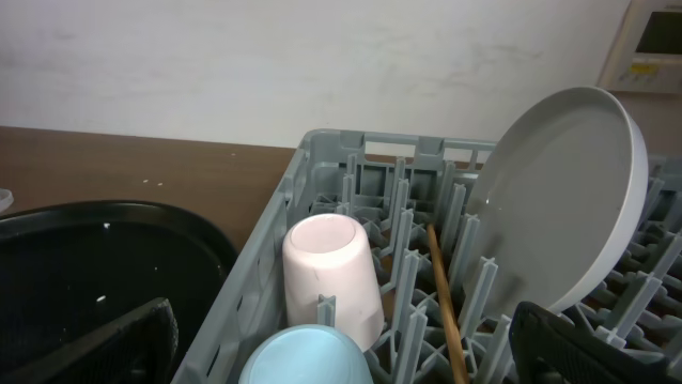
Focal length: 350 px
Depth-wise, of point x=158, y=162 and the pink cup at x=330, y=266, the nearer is the pink cup at x=330, y=266.
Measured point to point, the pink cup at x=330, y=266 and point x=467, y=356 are 0.137 metres apart.
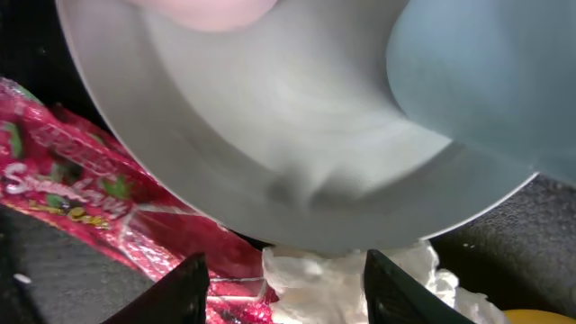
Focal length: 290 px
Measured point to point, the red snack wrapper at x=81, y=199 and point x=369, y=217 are 0.112 metres apart.
